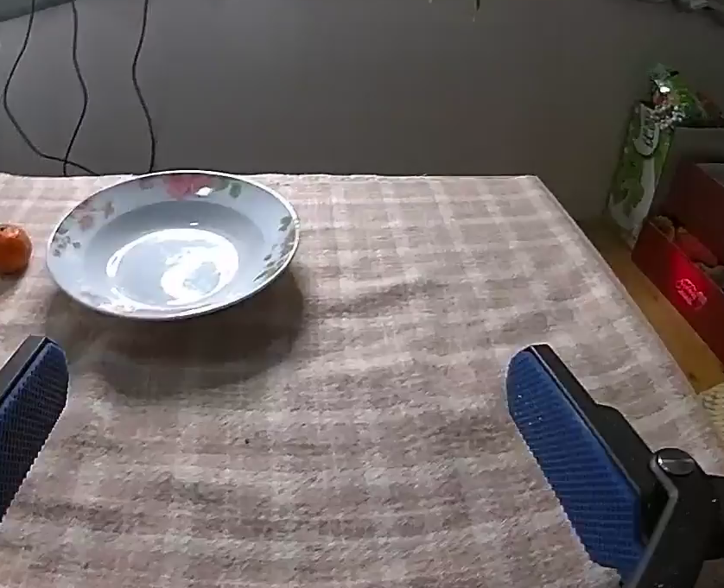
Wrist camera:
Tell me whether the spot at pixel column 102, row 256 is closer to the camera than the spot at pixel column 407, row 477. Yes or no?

no

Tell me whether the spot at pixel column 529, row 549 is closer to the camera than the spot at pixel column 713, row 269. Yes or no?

yes

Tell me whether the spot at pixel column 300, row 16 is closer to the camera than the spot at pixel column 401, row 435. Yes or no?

no

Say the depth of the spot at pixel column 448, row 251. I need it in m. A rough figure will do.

roughly 0.42 m

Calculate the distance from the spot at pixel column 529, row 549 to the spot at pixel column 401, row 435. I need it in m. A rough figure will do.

roughly 0.09 m

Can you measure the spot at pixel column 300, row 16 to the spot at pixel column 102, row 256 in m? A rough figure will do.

roughly 0.47 m

